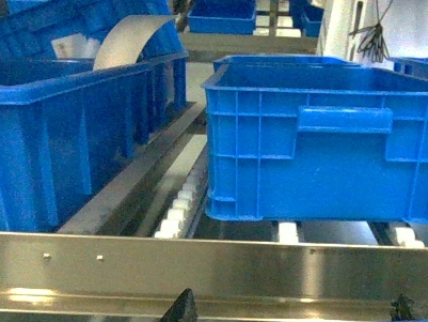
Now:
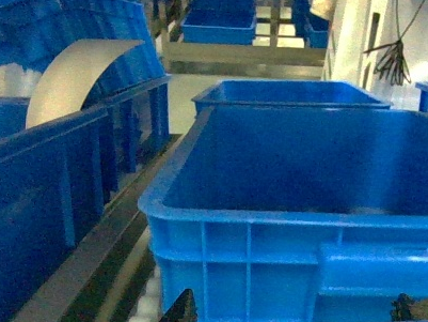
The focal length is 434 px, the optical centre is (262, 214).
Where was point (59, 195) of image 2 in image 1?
[124, 119]
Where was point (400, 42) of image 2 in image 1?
[379, 25]
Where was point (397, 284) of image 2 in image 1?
[338, 124]
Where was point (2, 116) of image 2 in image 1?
[74, 68]
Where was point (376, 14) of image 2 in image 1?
[360, 2]
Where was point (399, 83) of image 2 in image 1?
[379, 61]
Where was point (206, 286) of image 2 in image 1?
[237, 130]
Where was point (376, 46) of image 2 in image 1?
[359, 29]
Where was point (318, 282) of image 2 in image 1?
[297, 125]
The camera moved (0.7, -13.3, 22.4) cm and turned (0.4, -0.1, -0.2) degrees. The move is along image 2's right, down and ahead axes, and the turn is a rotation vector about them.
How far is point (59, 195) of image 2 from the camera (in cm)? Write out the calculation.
In image 1: (124, 119)
Lens distortion: small
Corrected for the turn = (124, 119) rotated by (-0.4, 0.1, 0.2) degrees = (125, 122)
Shift in y = 122 - 195 = -73 px
Pixels from centre = 122 - 214 = -92 px
Depth = (focal length * move down - pixels from centre * move ahead) / shift = (434 * (-13.3) - (-92) * 22.4) / (-73) = (-5772.2 - (-2060.8)) / (-73) = -3711.4 / (-73) = 50.8 cm
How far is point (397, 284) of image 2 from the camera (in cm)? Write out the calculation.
In image 1: (338, 124)
Lens distortion: small
Corrected for the turn = (338, 124) rotated by (-0.4, 0.1, 0.2) degrees = (339, 127)
Shift in y = 127 - 284 = -157 px
Pixels from centre = 127 - 214 = -87 px
Depth = (focal length * move down - pixels from centre * move ahead) / shift = (434 * (-13.3) - (-87) * 22.4) / (-157) = (-5772.2 - (-1948.8)) / (-157) = -3823.4 / (-157) = 24.4 cm
